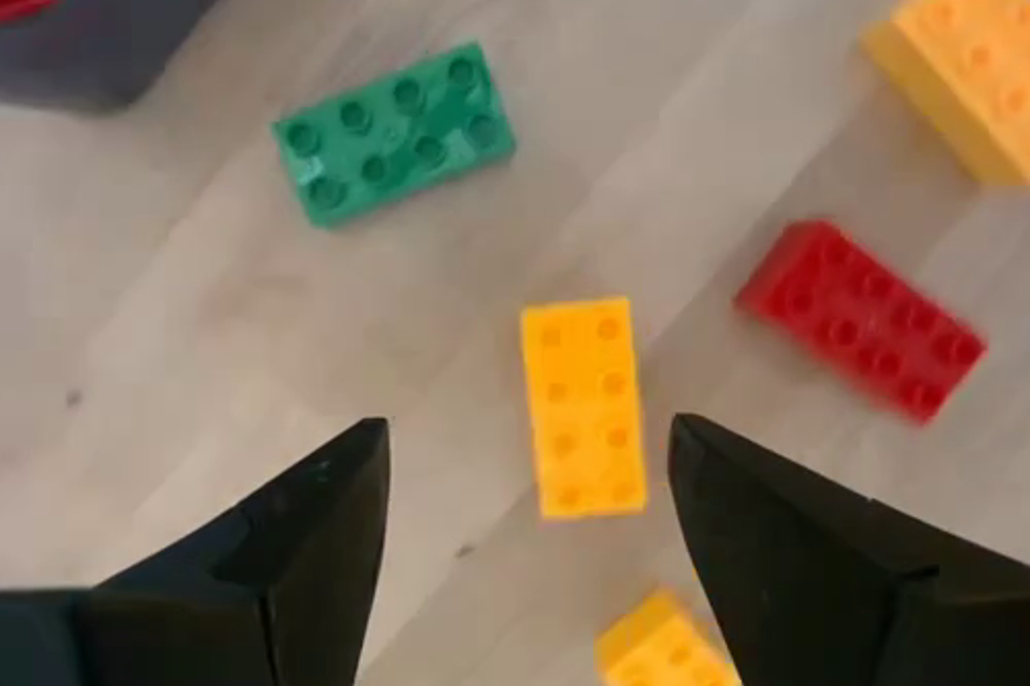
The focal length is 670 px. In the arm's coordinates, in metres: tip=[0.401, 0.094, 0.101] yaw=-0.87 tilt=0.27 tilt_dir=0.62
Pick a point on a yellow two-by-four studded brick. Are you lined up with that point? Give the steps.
Yellow two-by-four studded brick: at (584, 406)
Going straight down, the gripper lands at: (492, 367)
Offset right in the picture ≈ 0.026 m
Offset up in the picture ≈ -0.008 m
Picture right, in the arm's axes = (cos(yaw), sin(yaw)) = (cos(-0.87), sin(-0.87)) = (0.645, -0.764)
Picture up, in the arm's axes = (-sin(yaw), cos(yaw)) = (0.764, 0.645)
Move = offset right * picture right + offset up * picture up = 0.026 * (0.645, -0.764) + (-0.008) * (0.764, 0.645) = (0.011, -0.025) m
Goal = tip + move = (0.401, 0.094) + (0.011, -0.025) = (0.412, 0.069) m
Length of the move = sqrt(0.011^2 + (-0.025)^2) = 0.027 m
Lined up (within 0.02 m)? 0.027 >= 0.02, so no
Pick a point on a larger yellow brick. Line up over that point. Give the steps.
Larger yellow brick: at (993, 62)
Going straight down, the gripper lands at: (492, 367)
Offset right in the picture ≈ 0.137 m
Offset up in the picture ≈ 0.086 m
Picture right, in the arm's axes = (cos(yaw), sin(yaw)) = (cos(-0.87), sin(-0.87)) = (0.645, -0.764)
Picture up, in the arm's axes = (-sin(yaw), cos(yaw)) = (0.764, 0.645)
Move = offset right * picture right + offset up * picture up = 0.137 * (0.645, -0.764) + 0.086 * (0.764, 0.645) = (0.154, -0.049) m
Goal = tip + move = (0.401, 0.094) + (0.154, -0.049) = (0.555, 0.045) m
Length of the move = sqrt(0.154^2 + (-0.049)^2) = 0.162 m
Lined up before moving (within 0.02 m)? 0.162 >= 0.02, so no
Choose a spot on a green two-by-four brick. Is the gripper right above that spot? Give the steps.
Green two-by-four brick: at (394, 132)
Going straight down, the gripper lands at: (492, 367)
Offset right in the picture ≈ -0.028 m
Offset up in the picture ≈ 0.068 m
Picture right, in the arm's axes = (cos(yaw), sin(yaw)) = (cos(-0.87), sin(-0.87)) = (0.645, -0.764)
Picture up, in the arm's axes = (-sin(yaw), cos(yaw)) = (0.764, 0.645)
Move = offset right * picture right + offset up * picture up = -0.028 * (0.645, -0.764) + 0.068 * (0.764, 0.645) = (0.034, 0.065) m
Goal = tip + move = (0.401, 0.094) + (0.034, 0.065) = (0.435, 0.159) m
Length of the move = sqrt(0.034^2 + 0.065^2) = 0.073 m
Lined up (within 0.02 m)? 0.073 >= 0.02, so no
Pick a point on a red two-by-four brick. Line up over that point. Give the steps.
Red two-by-four brick: at (860, 316)
Going straight down, the gripper lands at: (492, 367)
Offset right in the picture ≈ 0.106 m
Offset up in the picture ≈ 0.017 m
Picture right, in the arm's axes = (cos(yaw), sin(yaw)) = (cos(-0.87), sin(-0.87)) = (0.645, -0.764)
Picture up, in the arm's axes = (-sin(yaw), cos(yaw)) = (0.764, 0.645)
Move = offset right * picture right + offset up * picture up = 0.106 * (0.645, -0.764) + 0.017 * (0.764, 0.645) = (0.081, -0.070) m
Goal = tip + move = (0.401, 0.094) + (0.081, -0.070) = (0.482, 0.024) m
Length of the move = sqrt(0.081^2 + (-0.070)^2) = 0.107 m
Lined up before moving (within 0.02 m)? 0.107 >= 0.02, so no
